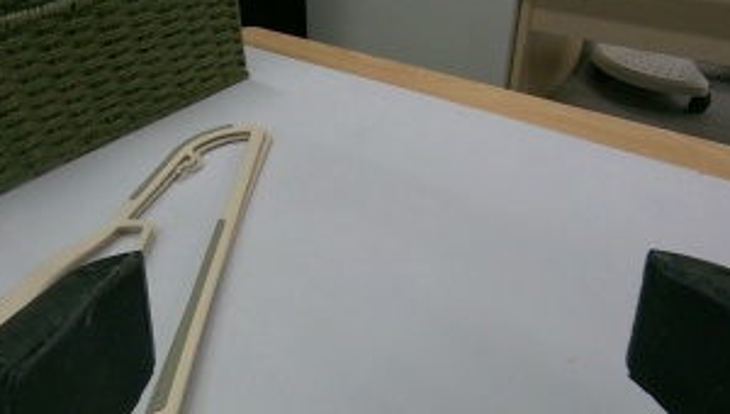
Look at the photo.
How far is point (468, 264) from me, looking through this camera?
32.9 cm
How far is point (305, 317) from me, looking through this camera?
29.7 cm
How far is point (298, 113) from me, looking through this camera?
49.8 cm
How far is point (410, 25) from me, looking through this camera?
166.0 cm
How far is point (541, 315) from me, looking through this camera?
29.4 cm
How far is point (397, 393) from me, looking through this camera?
25.6 cm
